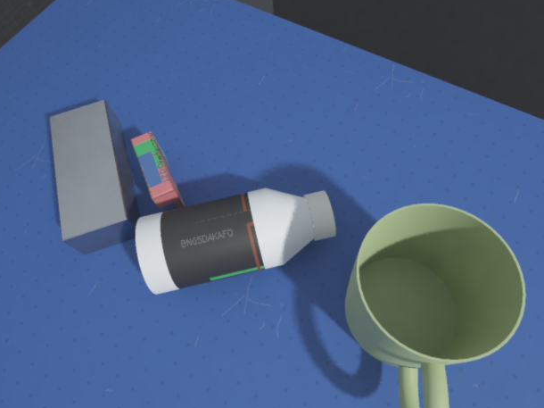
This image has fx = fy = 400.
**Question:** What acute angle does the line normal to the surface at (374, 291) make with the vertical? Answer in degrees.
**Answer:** 0

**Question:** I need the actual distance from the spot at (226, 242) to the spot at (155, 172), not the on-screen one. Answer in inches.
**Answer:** 3.1

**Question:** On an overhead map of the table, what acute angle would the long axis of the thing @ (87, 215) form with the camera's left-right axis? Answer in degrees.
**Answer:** 71

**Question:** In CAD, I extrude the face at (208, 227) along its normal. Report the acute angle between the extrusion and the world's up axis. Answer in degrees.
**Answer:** 3

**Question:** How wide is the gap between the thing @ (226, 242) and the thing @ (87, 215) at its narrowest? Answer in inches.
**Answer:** 0.4

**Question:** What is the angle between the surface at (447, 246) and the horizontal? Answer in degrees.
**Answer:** 88

